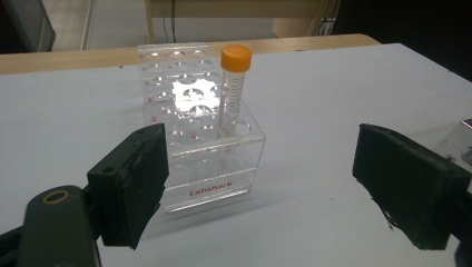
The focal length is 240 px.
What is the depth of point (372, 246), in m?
0.202
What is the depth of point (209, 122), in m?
0.187
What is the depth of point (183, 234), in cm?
19.1
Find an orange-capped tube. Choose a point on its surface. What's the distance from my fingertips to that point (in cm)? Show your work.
Where the fingertips would meet: pixel (257, 137), depth: about 11.2 cm
Orange-capped tube: pixel (236, 55), depth: about 16.0 cm
Ahead = object depth - fingertip depth = 16.0 - 11.2 = 4.8 cm
Right of the fingertips: about -0.9 cm
Down from the fingertips: about -5.4 cm
Distance = sqrt(ahead^2 + right^2 + down^2) = sqrt(4.8^2 + (-0.9)^2 + (-5.4)^2) = 7.3 cm
